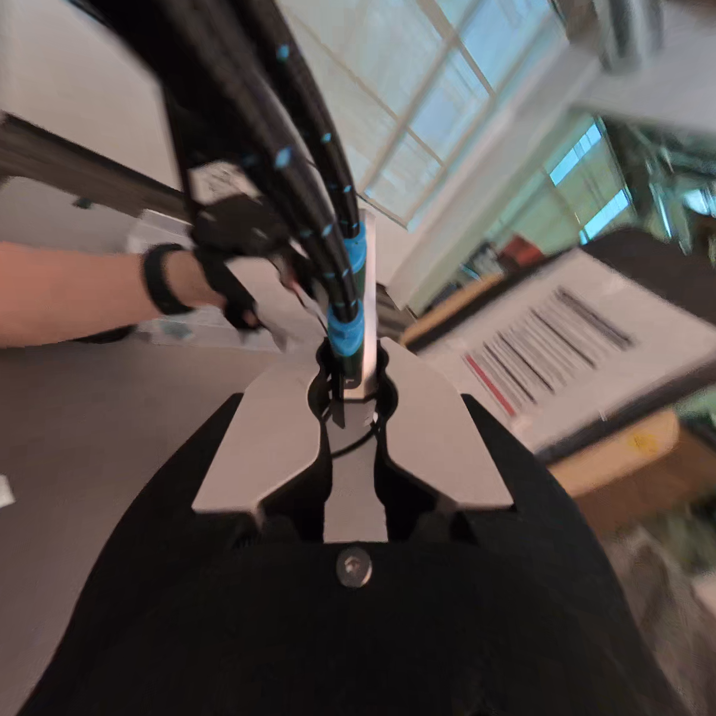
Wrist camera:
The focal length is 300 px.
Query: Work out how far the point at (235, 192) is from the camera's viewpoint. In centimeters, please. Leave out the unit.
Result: 21.8
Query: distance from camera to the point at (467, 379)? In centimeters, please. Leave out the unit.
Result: 46.8
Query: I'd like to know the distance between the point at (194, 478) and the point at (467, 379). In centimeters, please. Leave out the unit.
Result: 45.0
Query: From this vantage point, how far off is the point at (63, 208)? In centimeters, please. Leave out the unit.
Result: 51.5
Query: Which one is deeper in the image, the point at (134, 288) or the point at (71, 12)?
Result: point at (71, 12)
